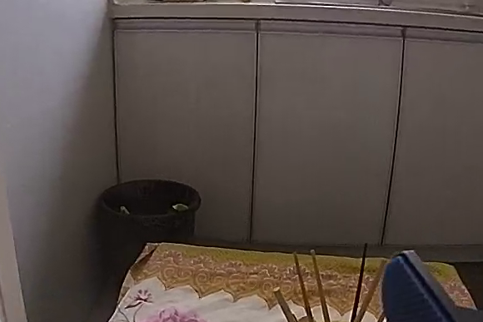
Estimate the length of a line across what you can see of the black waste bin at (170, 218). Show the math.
True span ≈ 23.7 cm
Edges: (101, 236), (194, 226)
Span in pixels = √((194 - 101)² + (236 - 226)²) = 94 px
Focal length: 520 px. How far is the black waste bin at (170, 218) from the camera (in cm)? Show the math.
Depth = focal length · true span / span in pixels = 520 · 23.7 / 94 = 131.1 cm
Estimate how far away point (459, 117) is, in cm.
130.8
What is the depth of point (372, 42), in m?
1.307
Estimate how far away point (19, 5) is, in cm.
88.5
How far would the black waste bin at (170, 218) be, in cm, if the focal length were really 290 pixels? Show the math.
Depth = focal length · true span / span in pixels = 290 · 23.7 / 94 = 73.1 cm
